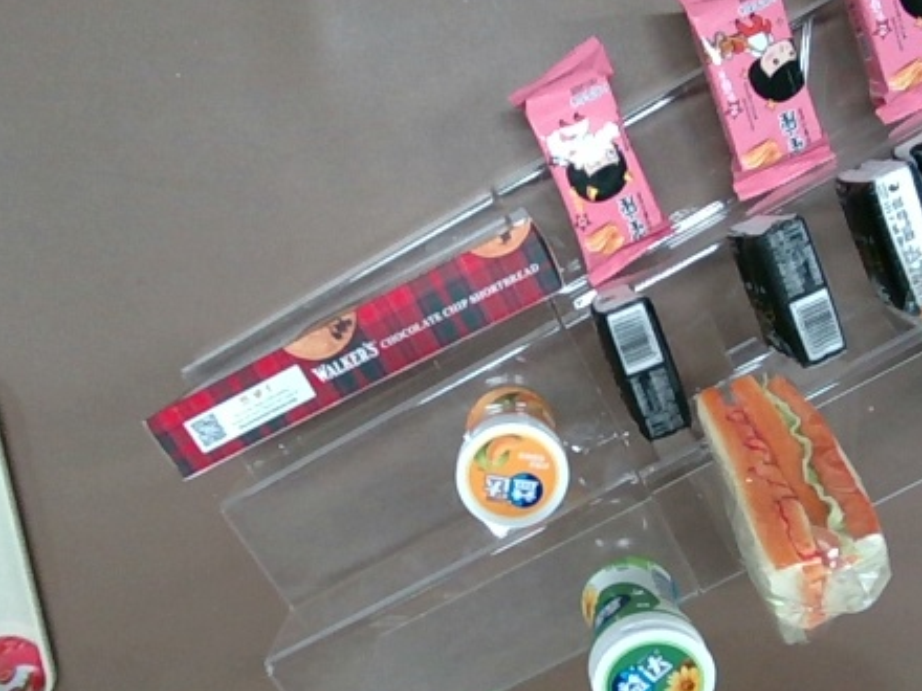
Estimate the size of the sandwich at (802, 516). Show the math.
Real span ≈ 11.7 cm
Opposite edges: (750, 378), (839, 615)
Apparent span = √((839 − 750)² + (615 − 378)²) = 253 px
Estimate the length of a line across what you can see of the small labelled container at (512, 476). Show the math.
Real span ≈ 5.2 cm
Opposite edges: (458, 478), (560, 440)
Apparent span = √((560 − 458)² + (478 − 440)²) = 109 px
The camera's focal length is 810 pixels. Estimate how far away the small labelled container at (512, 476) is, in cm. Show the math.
Depth = focal length × real span ÷ apparent span = 810 × 5.2 ÷ 109 = 38.6 cm
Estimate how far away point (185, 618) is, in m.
0.60
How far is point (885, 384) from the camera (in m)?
0.56
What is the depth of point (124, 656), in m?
0.61
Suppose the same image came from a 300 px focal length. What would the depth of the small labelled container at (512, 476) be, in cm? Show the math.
Depth = focal length × real span ÷ apparent span = 300 × 5.2 ÷ 109 = 14.3 cm
